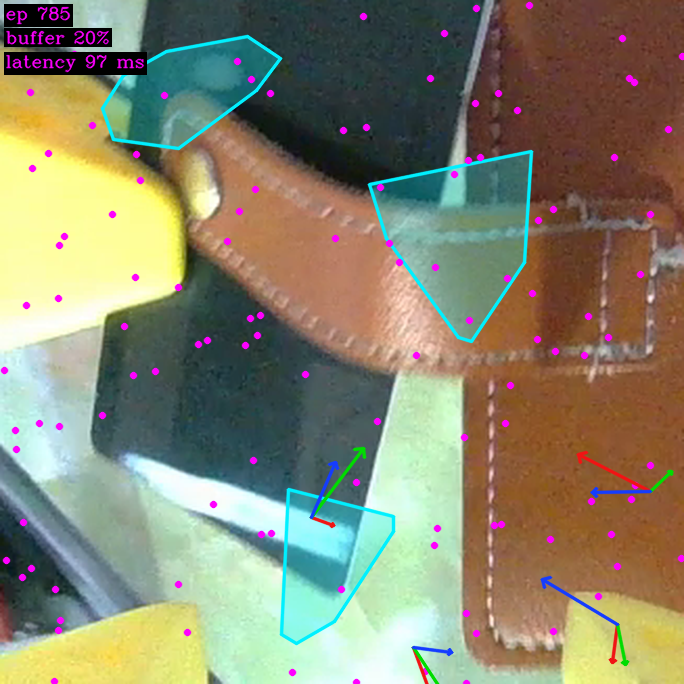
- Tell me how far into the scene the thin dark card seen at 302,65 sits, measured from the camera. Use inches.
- Close to 4.1 inches.
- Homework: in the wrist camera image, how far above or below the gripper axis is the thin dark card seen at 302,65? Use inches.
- Target offset 2.3 inches up.
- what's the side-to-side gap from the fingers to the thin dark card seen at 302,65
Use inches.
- Something like 0.4 inches left.
